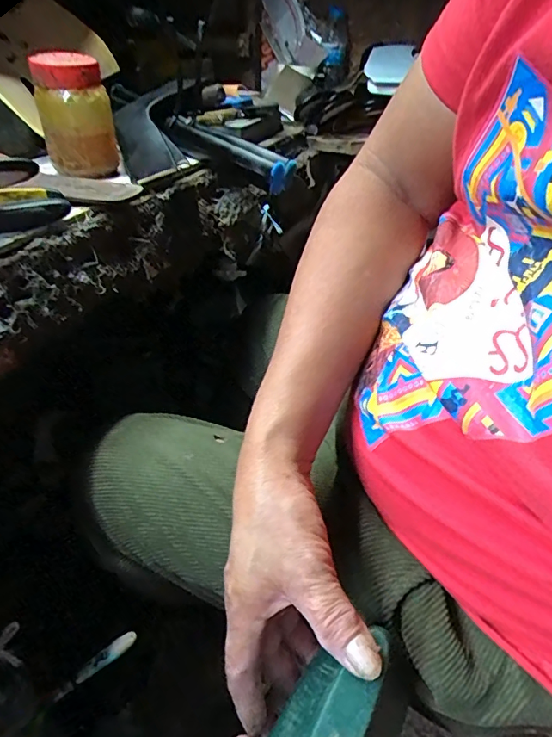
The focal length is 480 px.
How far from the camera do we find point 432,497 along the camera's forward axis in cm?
29.2

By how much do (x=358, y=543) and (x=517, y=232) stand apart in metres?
0.224

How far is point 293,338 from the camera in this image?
333 mm

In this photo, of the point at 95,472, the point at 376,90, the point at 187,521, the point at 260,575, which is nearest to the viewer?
the point at 260,575

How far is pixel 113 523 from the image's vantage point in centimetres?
43.8

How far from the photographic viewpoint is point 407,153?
0.333 metres

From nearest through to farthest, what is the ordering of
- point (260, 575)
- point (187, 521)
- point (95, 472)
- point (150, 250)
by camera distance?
point (260, 575), point (187, 521), point (95, 472), point (150, 250)

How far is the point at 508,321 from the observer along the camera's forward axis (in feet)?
0.859

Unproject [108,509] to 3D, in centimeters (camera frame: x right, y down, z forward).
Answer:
(-14.9, 12.6, 43.2)

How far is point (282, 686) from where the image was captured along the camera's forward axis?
0.320 metres

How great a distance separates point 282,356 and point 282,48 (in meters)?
0.968

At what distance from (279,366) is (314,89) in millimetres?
949

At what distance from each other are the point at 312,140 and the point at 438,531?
762 mm

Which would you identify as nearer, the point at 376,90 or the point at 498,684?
the point at 498,684

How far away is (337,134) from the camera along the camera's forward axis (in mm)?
897

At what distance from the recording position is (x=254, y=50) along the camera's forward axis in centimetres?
105.2

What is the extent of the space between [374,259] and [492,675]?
0.914 ft

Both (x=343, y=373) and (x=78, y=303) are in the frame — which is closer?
(x=343, y=373)

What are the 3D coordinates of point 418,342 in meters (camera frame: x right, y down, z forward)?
(0.087, -0.016, 0.294)

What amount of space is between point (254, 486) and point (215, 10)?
0.993 m

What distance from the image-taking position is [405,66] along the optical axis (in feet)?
2.972

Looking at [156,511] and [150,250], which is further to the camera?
[150,250]

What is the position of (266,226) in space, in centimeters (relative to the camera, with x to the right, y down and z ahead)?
(-1.4, -19.9, 67.9)
